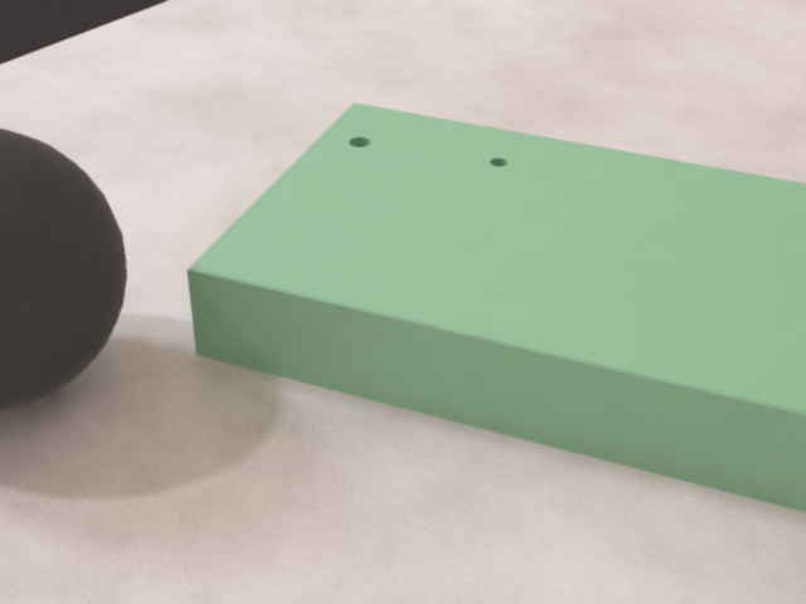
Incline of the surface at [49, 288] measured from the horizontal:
77 degrees
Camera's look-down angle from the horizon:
35 degrees
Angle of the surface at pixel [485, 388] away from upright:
0 degrees
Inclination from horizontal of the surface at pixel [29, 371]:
76 degrees
